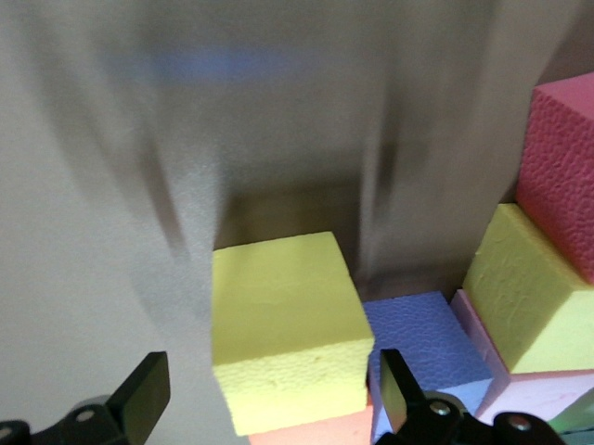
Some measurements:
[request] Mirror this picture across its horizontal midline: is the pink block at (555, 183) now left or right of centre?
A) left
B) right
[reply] B)
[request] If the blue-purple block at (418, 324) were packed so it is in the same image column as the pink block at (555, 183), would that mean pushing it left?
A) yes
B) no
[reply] B)
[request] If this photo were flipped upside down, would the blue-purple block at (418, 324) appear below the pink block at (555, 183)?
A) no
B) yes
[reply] A)
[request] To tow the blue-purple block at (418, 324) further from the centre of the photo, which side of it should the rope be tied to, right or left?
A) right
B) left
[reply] A)
